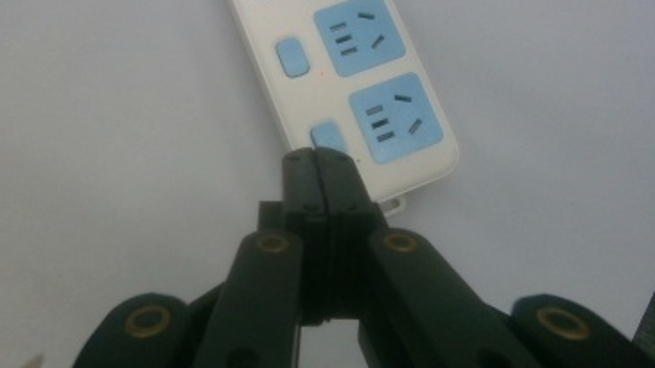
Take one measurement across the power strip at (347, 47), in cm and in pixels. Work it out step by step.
True size ≈ 7.1 cm
Edge pixels: (264, 85), (403, 22)
Size in the image = sqrt((403 - 264)^2 + (85 - 22)^2) = 153 px
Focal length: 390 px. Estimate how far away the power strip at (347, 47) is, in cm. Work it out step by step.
Distance = focal length * true size / size in the image = 390 * 7.1 / 153 = 18.1 cm
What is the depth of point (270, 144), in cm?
19.9
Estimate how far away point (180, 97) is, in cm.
20.1
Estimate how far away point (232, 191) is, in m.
0.195
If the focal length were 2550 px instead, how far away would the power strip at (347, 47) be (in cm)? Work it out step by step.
Distance = focal length * true size / size in the image = 2550 * 7.1 / 153 = 118.3 cm
